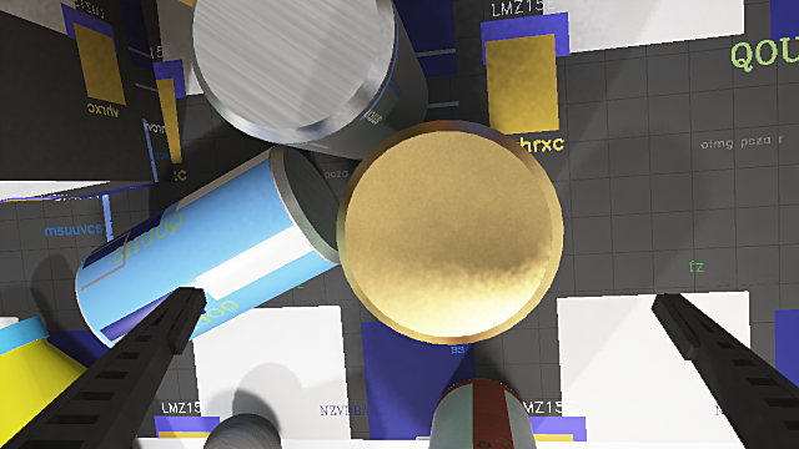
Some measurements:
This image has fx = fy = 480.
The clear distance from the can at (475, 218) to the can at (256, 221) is 19 mm.
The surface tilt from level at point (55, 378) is 72 deg.
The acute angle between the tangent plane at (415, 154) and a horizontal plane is 0 deg.
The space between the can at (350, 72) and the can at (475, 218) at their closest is 8 mm.
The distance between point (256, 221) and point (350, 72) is 93 mm.
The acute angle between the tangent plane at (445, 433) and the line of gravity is 0 deg.
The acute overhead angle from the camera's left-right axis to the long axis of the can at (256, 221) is 28 deg.
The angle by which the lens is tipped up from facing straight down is 10 deg.
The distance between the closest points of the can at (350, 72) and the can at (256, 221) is 10 mm.
